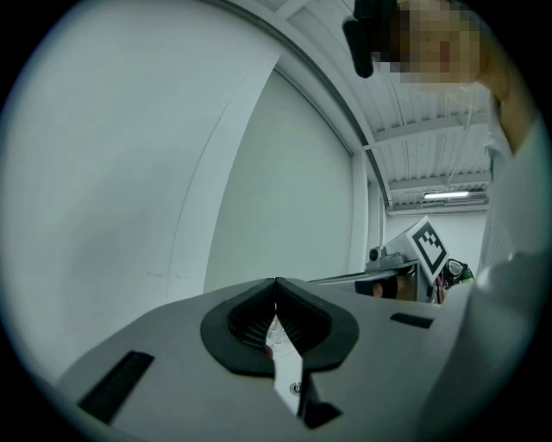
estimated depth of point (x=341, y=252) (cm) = 118.8
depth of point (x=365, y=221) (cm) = 134.9
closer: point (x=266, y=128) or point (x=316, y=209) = point (x=266, y=128)
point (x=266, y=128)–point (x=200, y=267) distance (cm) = 73.7
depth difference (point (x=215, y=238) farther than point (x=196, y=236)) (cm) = 16.8
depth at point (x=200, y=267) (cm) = 29.9
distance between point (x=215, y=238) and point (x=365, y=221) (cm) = 155.0
